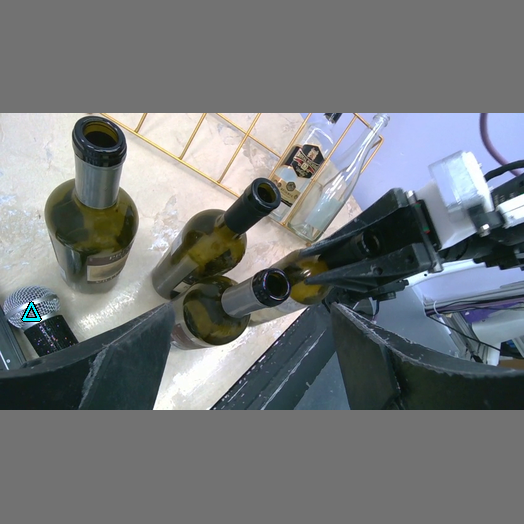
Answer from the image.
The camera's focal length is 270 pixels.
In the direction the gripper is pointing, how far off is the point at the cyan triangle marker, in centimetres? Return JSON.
{"answer_cm": 8.0}
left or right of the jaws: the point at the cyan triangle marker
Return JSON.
{"answer": "left"}
